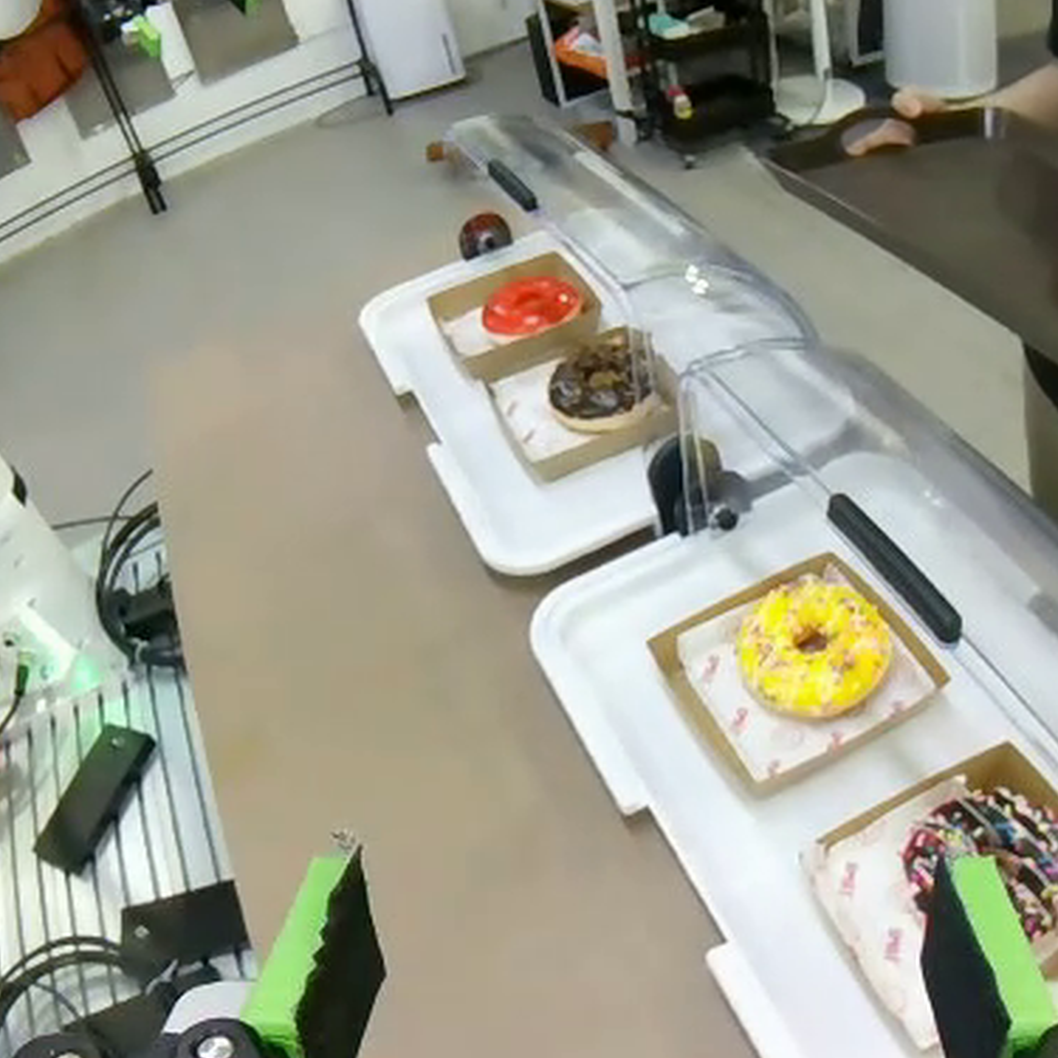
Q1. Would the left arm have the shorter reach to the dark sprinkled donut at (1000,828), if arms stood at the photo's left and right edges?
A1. No

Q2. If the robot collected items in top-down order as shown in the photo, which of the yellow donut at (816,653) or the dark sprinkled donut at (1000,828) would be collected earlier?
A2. The yellow donut

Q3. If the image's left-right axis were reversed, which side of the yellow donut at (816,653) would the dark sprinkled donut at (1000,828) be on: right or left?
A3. Left

